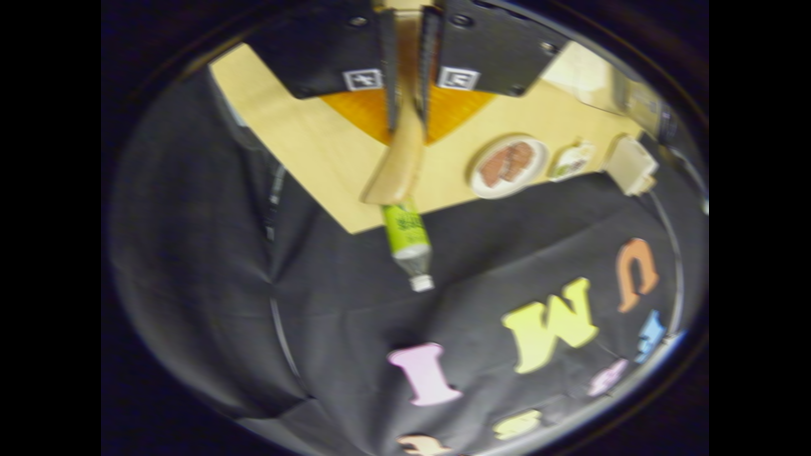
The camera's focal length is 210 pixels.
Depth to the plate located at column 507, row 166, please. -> about 0.381m
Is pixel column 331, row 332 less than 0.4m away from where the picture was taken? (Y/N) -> N
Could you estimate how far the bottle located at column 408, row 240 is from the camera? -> about 0.305m
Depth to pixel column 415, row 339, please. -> about 0.520m
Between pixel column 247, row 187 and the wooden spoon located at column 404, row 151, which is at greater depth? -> pixel column 247, row 187
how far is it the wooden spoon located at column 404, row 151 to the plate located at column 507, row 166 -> about 0.375m
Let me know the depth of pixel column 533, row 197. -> about 0.614m
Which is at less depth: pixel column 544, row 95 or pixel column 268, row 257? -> pixel column 544, row 95
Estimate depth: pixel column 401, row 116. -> about 0.095m
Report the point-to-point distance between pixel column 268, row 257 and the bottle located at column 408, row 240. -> about 0.657m
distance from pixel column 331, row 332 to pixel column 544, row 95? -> about 0.855m
